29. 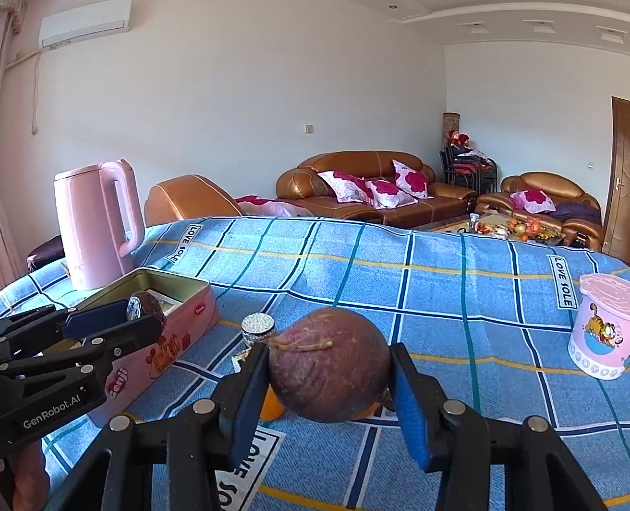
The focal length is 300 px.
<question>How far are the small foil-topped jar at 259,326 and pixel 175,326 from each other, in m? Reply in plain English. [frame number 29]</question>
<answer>In the real scene, the small foil-topped jar at 259,326 and pixel 175,326 are separated by 0.08 metres, point to point.</answer>
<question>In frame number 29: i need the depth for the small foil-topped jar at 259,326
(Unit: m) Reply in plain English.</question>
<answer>The small foil-topped jar at 259,326 appears at a camera distance of 0.27 metres.</answer>
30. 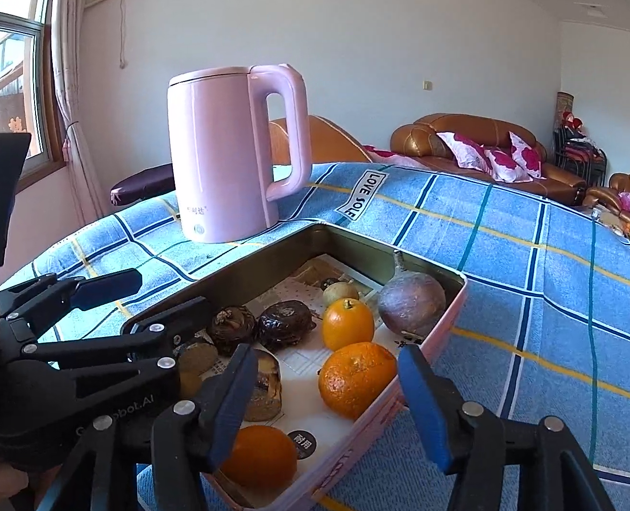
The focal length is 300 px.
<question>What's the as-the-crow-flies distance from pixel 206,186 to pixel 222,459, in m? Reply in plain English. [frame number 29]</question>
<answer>The direct distance between pixel 206,186 and pixel 222,459 works out to 1.42 metres.</answer>
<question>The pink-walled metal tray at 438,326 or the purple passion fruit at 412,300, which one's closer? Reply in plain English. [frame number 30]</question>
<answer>Comparing the purple passion fruit at 412,300 and the pink-walled metal tray at 438,326, the smaller distance from the camera belongs to the pink-walled metal tray.</answer>
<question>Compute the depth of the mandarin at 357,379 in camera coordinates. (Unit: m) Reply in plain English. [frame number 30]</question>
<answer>The photo places the mandarin at 357,379 at a depth of 0.14 metres.</answer>
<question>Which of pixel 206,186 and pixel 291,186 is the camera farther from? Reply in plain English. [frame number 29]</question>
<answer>Seen from the camera, of pixel 206,186 and pixel 291,186 the further one is pixel 291,186.</answer>
